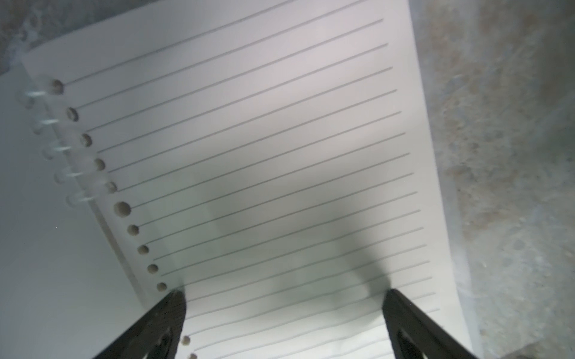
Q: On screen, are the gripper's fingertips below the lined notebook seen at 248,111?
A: Yes.
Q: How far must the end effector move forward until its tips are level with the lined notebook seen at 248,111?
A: Along where the gripper points, the separation between its tips and the lined notebook seen at 248,111 is 1.2 inches.
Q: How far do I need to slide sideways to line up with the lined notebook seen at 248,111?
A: The arm's lateral step to align the jaws with the lined notebook seen at 248,111 is 0.6 inches to the left.
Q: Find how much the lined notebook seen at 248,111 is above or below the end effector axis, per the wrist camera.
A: The gripper's vertical error to the lined notebook seen at 248,111, expressed in its own frame, is 2.9 inches up.
